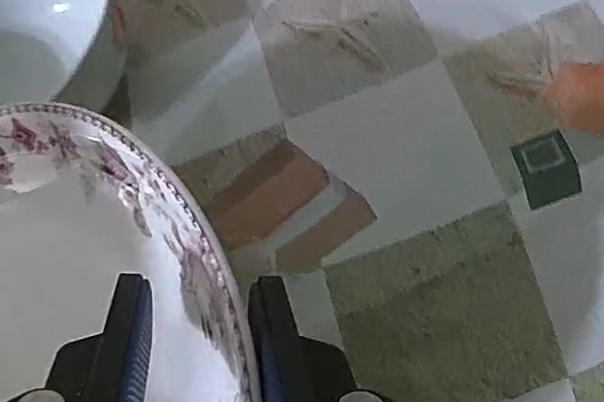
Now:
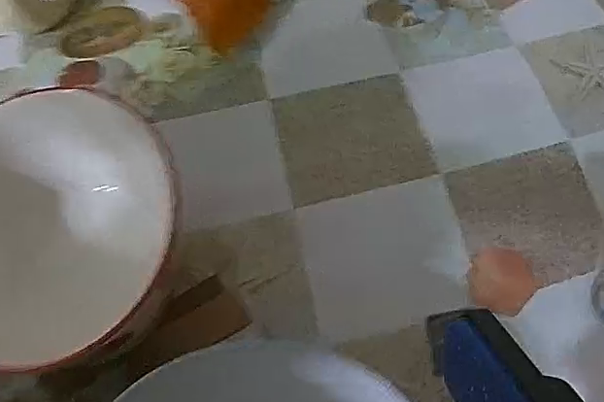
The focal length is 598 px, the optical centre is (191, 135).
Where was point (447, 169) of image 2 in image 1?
out of view
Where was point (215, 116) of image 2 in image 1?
out of view
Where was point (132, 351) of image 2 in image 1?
hidden
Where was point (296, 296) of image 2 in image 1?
out of view
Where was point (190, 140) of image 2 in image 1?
out of view
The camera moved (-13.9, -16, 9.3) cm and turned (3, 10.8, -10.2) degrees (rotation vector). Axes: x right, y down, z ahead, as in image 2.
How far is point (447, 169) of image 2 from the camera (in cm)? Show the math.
Match in image 1: out of view, so can't triangulate
Depth ≈ 24.6 cm
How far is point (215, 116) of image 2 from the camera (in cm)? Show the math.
Match in image 1: out of view, so can't triangulate
Depth ≈ 29.0 cm
